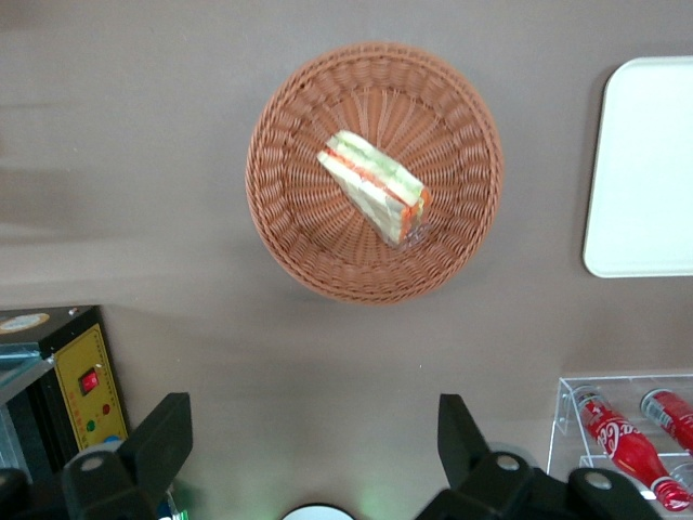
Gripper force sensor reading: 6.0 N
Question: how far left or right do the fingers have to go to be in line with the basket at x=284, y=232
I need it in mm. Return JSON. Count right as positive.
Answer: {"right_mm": -66}

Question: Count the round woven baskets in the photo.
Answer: There is one round woven basket.

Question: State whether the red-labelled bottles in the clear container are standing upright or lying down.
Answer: They are lying down.

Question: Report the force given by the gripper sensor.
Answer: 6.0 N

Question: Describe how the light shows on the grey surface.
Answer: The grey surface has soft, diffuse reflections and faint shadows.

